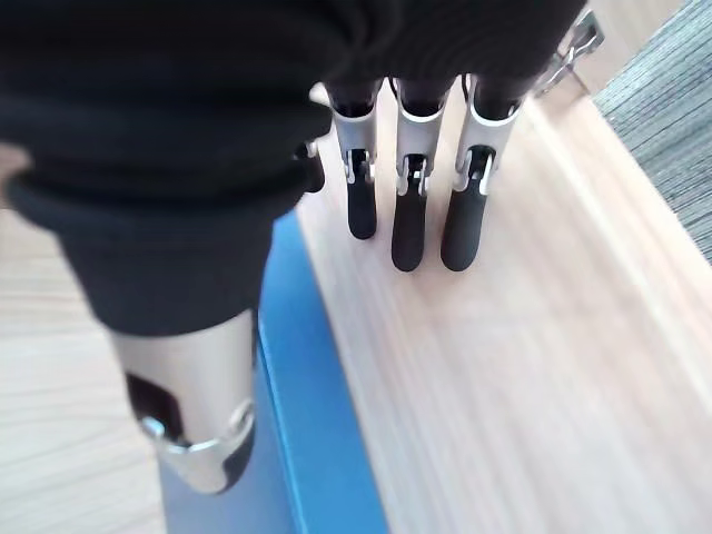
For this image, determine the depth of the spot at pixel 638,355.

4.8 in

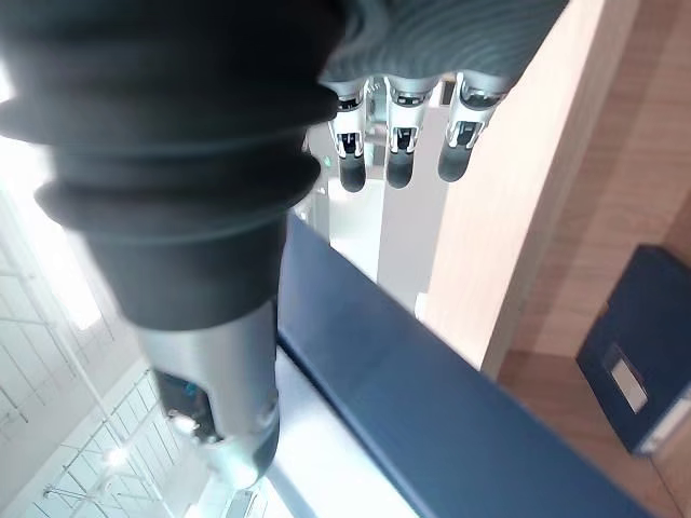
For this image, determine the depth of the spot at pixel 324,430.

4.3 in

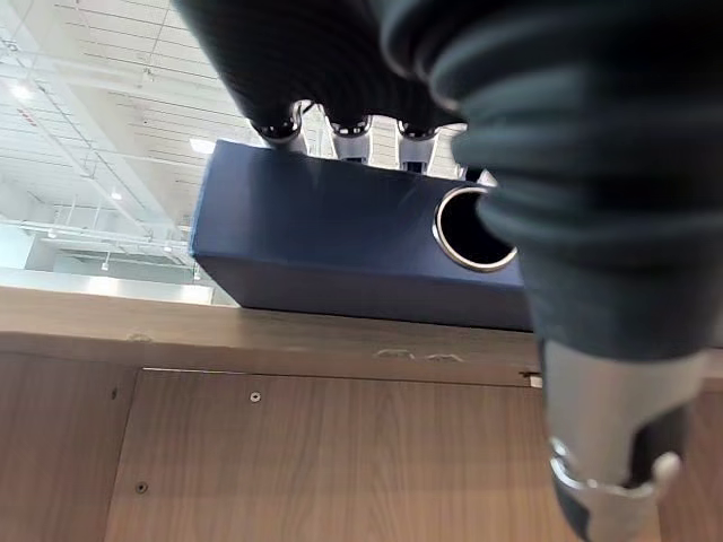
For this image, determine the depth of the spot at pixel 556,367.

2.9 in

